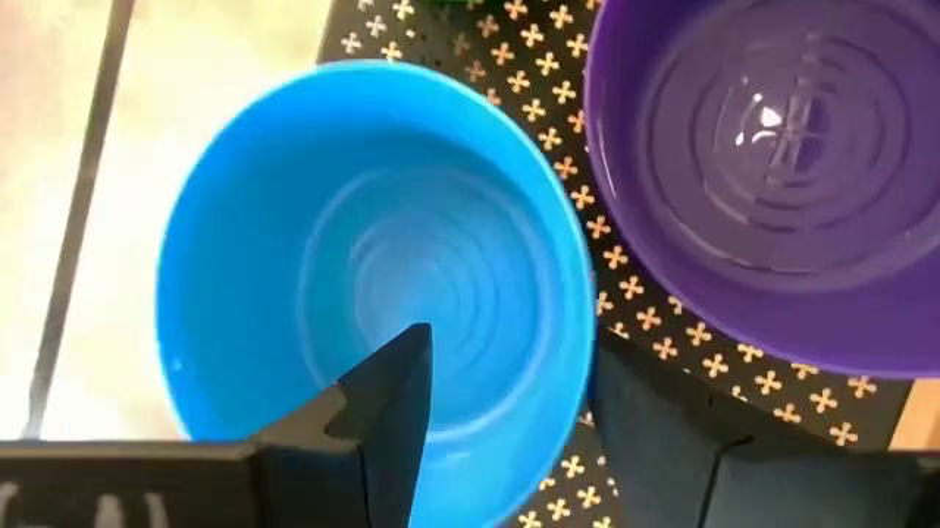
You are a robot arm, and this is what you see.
<question>How far away along the pointing direction is the purple bowl at column 777, row 162 from the gripper fingertips, in cm?</question>
<answer>4.4 cm along the approach axis.</answer>
<question>whats the distance to the blue bowl at column 367, row 251 from the gripper fingers
Answer in cm.</question>
<answer>Roughly 6.1 cm.</answer>
<question>Measure the sideways offset of the purple bowl at column 777, row 162 from the jaws. Answer in cm.</question>
<answer>It's 7.9 cm right.</answer>
<question>Would the jaws have to travel up or down in the wrist-cam image to be aimed directly at the purple bowl at column 777, row 162?</question>
<answer>Head up to aim at the purple bowl at column 777, row 162.</answer>
